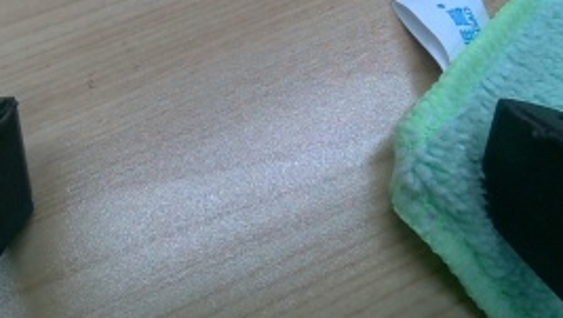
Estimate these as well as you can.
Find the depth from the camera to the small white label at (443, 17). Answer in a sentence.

In camera coordinates, the small white label at (443, 17) has a depth of 0.115 meters.

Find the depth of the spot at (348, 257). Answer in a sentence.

In camera coordinates, the spot at (348, 257) has a depth of 0.096 meters.

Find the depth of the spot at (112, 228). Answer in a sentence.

In camera coordinates, the spot at (112, 228) has a depth of 0.091 meters.

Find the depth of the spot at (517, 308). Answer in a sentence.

In camera coordinates, the spot at (517, 308) has a depth of 0.086 meters.

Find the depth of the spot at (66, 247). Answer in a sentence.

In camera coordinates, the spot at (66, 247) has a depth of 0.088 meters.

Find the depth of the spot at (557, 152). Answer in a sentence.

In camera coordinates, the spot at (557, 152) has a depth of 0.075 meters.

